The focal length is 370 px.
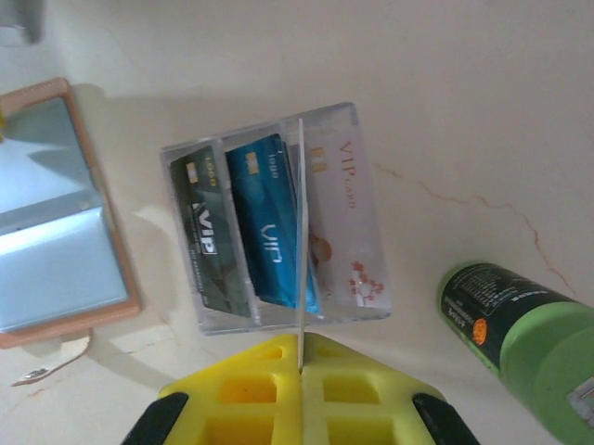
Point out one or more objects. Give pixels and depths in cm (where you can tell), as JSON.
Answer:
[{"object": "transparent box", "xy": [354, 115]}, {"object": "blue card", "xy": [269, 222], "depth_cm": 18.9}, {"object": "dark card", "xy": [209, 235], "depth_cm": 20.5}, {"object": "thin pale credit card", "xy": [301, 232]}, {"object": "green bottle", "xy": [520, 335], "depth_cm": 14.7}, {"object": "card holder", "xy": [57, 214], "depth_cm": 22.9}]

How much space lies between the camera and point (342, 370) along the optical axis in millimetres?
71

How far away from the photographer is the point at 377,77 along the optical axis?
22.0cm

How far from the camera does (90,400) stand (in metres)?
0.253

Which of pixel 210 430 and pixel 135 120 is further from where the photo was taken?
pixel 135 120

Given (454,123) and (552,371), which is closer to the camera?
(552,371)

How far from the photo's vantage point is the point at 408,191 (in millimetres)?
227

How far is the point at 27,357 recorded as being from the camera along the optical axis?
0.252 m

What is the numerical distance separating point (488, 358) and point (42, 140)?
27.9cm

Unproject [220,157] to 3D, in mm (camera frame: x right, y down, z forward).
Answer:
(-38, -33, 184)

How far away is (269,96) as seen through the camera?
0.225 meters

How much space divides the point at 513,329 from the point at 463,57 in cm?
15.8

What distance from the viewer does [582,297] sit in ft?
0.752

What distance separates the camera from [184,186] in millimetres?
215

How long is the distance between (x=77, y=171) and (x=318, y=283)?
167 millimetres

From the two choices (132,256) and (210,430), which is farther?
(132,256)

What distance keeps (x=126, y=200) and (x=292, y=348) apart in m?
0.194

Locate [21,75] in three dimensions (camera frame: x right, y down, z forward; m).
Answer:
(-0.174, -0.094, 0.230)
